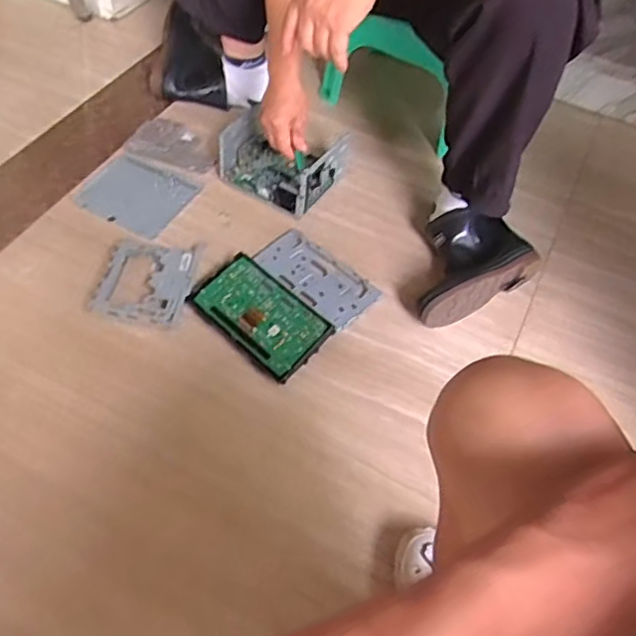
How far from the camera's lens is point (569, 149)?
1.152m

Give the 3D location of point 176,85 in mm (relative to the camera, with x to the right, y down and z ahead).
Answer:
(-270, -442, 1173)

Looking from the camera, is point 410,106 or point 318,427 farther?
point 410,106

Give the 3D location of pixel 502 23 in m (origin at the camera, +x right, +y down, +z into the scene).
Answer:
(0.203, -0.325, 0.678)

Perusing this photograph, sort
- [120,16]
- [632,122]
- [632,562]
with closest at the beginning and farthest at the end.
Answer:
1. [632,562]
2. [632,122]
3. [120,16]

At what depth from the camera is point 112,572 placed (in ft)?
2.335

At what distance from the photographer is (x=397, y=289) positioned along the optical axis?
983 millimetres

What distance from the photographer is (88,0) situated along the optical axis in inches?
51.61

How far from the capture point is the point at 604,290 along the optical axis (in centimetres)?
100.2

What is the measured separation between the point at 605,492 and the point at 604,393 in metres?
0.723

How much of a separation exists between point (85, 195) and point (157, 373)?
15.26 inches

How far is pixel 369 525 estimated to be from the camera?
76.2 centimetres

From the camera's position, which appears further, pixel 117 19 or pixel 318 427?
pixel 117 19

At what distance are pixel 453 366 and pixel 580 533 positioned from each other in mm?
672

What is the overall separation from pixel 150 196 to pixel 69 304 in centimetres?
25.5

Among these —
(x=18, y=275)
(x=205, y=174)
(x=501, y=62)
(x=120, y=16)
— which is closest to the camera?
(x=501, y=62)

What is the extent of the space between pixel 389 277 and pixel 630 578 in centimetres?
77.6

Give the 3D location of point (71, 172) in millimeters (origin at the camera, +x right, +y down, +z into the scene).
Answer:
(-436, -257, 1087)

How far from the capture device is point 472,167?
830mm

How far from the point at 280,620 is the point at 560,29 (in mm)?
737

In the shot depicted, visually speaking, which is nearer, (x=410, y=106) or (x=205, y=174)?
(x=205, y=174)

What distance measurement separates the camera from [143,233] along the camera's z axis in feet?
3.349

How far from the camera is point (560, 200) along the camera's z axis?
1.113 meters
